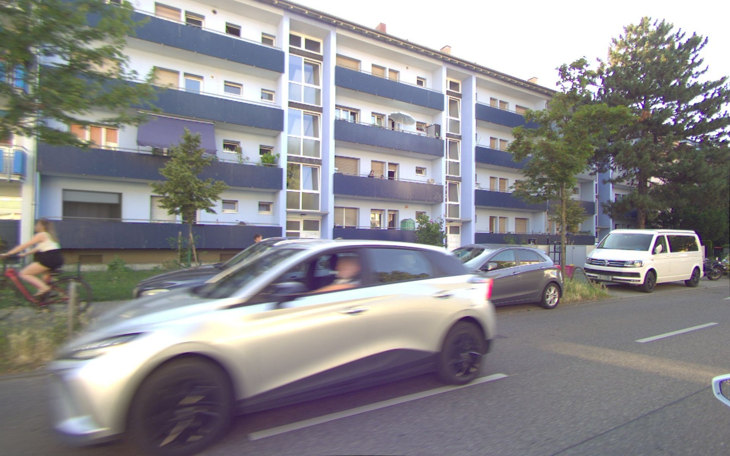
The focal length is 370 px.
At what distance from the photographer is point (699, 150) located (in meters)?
20.8

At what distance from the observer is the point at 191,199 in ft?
42.7

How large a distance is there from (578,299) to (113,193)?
17.7 meters

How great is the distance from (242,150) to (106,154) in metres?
5.52

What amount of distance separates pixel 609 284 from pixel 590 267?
3.15ft

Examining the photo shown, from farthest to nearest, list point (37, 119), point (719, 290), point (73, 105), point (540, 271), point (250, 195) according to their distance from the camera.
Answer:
point (250, 195)
point (719, 290)
point (540, 271)
point (37, 119)
point (73, 105)

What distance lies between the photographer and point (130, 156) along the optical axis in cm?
1504

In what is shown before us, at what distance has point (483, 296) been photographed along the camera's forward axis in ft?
13.6

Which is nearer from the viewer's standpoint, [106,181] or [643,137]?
[106,181]

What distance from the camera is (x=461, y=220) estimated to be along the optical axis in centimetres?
2512

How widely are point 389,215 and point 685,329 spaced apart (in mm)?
17208

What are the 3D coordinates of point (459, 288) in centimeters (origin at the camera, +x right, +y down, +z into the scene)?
(99, 60, 405)

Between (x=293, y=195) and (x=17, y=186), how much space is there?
12.6 metres

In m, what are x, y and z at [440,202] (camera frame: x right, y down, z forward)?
(4.49, -1.71, 23.28)

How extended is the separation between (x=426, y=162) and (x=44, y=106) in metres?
20.4

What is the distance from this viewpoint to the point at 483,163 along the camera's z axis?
1008 inches

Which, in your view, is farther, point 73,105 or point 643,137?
point 643,137

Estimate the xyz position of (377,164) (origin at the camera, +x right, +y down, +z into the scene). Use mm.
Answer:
(588, -3831, 22517)

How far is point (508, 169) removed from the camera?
2772 cm

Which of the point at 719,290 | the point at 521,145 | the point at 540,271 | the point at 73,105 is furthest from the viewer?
the point at 719,290

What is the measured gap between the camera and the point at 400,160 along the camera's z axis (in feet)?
75.6

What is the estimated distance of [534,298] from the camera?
348 inches

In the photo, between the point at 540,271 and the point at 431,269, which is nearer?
the point at 431,269
